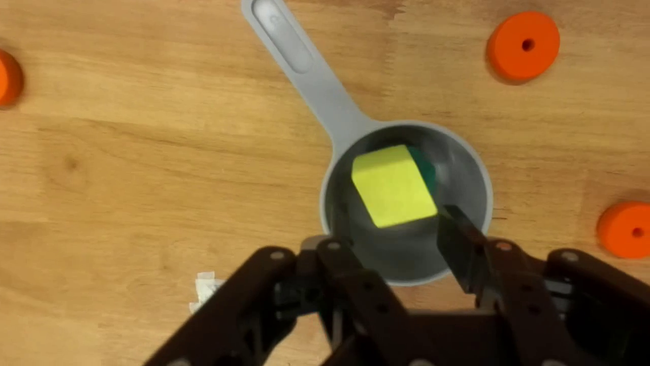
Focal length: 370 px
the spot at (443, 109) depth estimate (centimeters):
23.1
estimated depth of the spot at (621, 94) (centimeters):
22.3
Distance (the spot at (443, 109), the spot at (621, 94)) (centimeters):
10.5
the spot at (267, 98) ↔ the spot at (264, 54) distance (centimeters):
2.7
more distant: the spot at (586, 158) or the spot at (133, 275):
spot at (133, 275)
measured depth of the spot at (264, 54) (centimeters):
23.1
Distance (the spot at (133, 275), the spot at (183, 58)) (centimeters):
15.8
